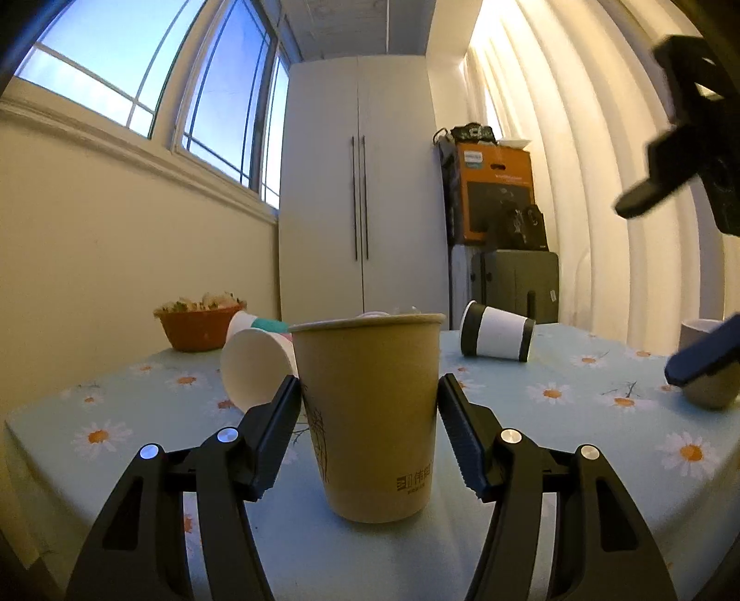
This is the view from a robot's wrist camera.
Is it the case that the brown paper cup at pixel (x=368, y=416) lies farther from the camera than the daisy tablecloth at pixel (x=578, y=402)? no
Is it the case that the orange bowl at pixel (x=199, y=324) lies farther from the camera than the black-and-white cup at pixel (x=497, y=331)? yes
Is it the case that the surface at (x=508, y=196) lies farther from the camera than the surface at (x=519, y=455)? yes
